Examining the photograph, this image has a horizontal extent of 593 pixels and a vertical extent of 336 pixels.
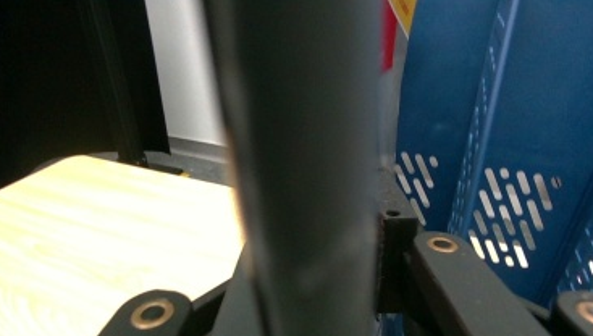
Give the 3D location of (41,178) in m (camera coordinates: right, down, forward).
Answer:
(-0.379, 0.015, 0.527)

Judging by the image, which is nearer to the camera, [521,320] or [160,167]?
[521,320]

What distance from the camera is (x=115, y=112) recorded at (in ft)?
4.902

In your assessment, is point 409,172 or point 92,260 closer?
point 409,172

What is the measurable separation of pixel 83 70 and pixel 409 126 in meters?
1.585

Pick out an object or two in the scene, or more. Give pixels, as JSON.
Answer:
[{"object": "book", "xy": [302, 134]}]

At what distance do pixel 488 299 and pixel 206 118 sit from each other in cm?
182.1

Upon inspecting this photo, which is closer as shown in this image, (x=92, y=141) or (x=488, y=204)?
(x=488, y=204)

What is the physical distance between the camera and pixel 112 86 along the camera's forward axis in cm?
143.8

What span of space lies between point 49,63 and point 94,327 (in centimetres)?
142.5

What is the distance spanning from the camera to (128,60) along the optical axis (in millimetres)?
1433

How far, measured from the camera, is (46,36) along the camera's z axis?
132.7cm

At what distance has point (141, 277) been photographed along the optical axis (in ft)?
1.161

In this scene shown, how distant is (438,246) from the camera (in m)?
0.074

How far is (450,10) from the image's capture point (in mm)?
219

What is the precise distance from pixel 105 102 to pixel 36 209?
1181 mm

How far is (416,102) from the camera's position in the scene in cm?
25.3

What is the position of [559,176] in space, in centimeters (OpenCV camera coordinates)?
(18.1, 0.6, 23.5)
